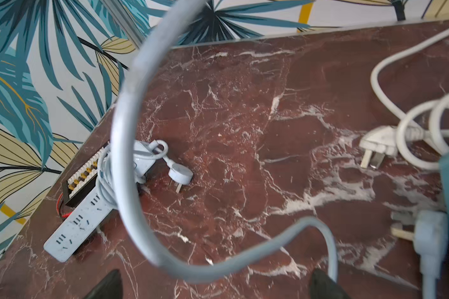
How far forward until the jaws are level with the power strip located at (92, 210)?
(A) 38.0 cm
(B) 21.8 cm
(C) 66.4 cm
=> B
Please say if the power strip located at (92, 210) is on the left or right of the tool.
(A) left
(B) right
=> A
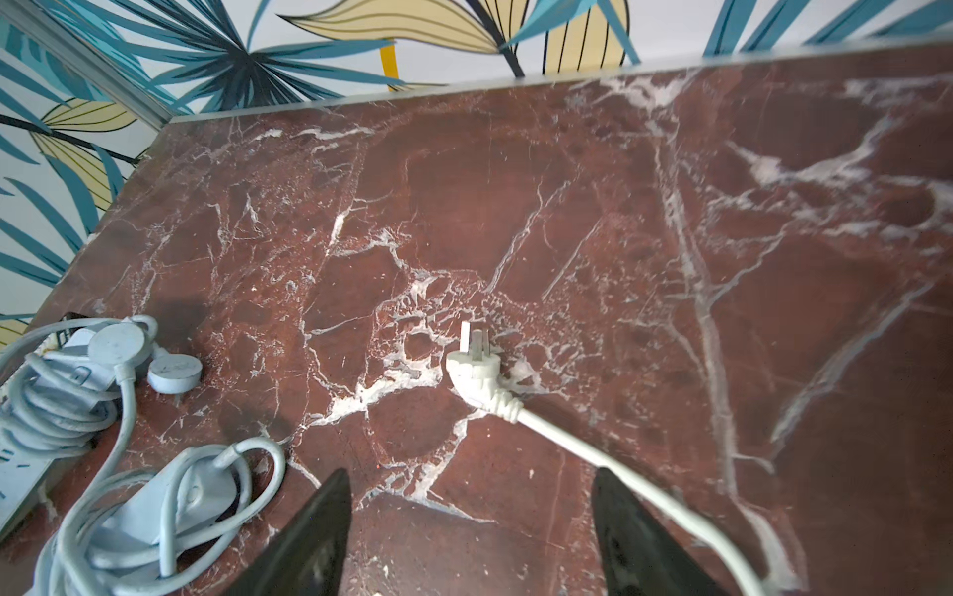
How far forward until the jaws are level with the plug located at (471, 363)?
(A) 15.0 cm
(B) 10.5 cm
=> B
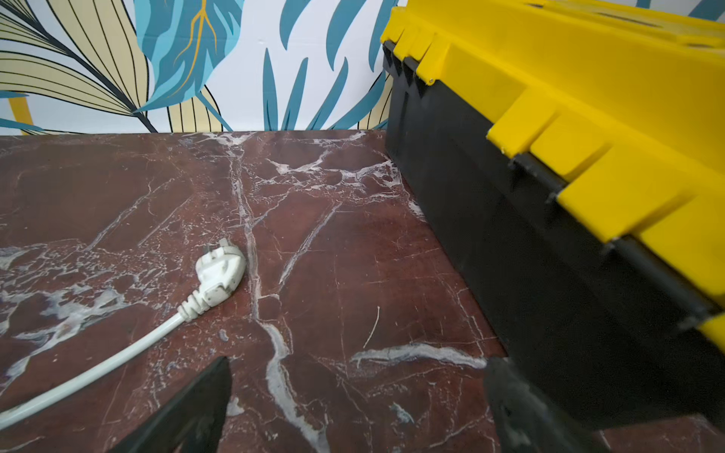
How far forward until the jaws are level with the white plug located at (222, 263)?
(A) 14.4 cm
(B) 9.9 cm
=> B
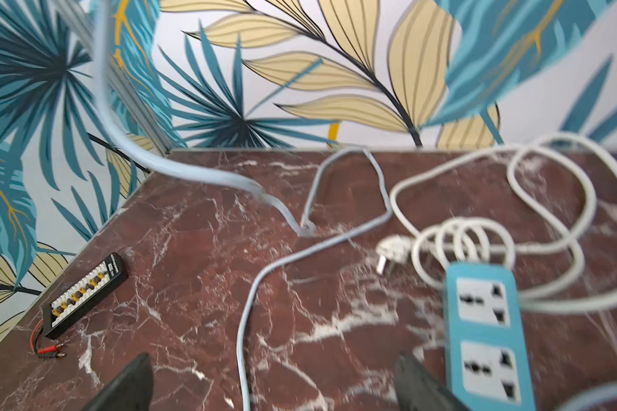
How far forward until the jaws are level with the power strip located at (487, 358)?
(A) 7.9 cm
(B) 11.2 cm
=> A
